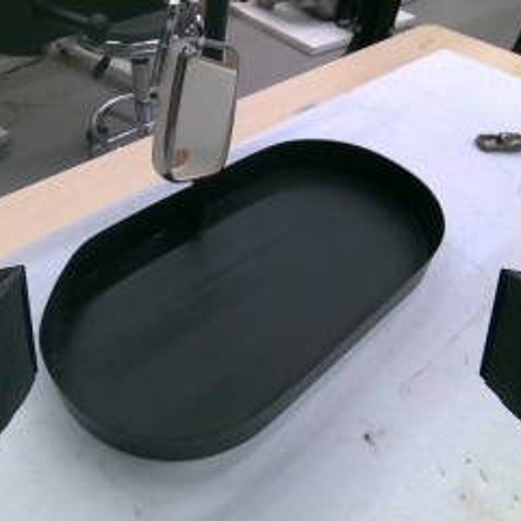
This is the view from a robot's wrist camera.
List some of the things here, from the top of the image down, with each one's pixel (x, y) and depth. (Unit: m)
1. rectangular mirror: [196, 92]; 0.207 m
2. black oval tray: [187, 324]; 0.296 m

